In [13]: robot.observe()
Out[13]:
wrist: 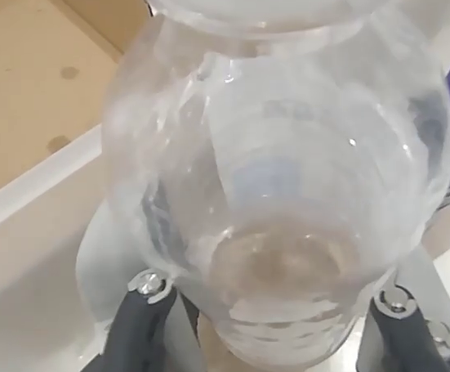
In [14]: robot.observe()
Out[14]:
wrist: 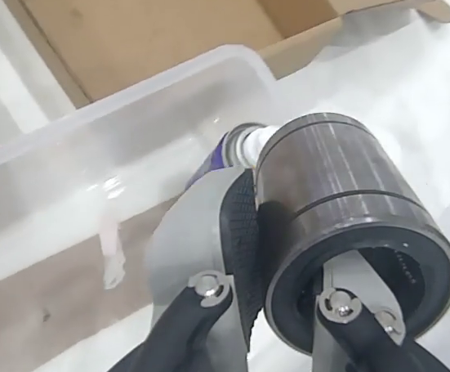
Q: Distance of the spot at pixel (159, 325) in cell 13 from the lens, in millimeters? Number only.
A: 91
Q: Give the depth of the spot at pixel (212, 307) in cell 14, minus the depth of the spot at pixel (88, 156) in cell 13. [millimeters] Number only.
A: -30
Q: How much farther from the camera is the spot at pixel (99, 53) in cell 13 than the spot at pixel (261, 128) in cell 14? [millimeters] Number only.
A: 59
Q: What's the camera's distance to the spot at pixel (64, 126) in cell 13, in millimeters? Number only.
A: 244
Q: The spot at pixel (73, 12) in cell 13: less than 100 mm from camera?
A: No
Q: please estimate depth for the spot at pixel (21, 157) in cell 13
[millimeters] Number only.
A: 236
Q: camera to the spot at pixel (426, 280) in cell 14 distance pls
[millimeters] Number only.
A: 108
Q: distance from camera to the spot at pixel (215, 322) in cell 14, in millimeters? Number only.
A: 89
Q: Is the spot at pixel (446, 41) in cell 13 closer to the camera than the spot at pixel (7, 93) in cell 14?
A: Yes
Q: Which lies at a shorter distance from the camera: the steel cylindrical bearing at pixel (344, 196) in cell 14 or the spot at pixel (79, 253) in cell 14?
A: steel cylindrical bearing at pixel (344, 196) in cell 14
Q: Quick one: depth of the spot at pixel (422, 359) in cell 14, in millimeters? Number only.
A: 76
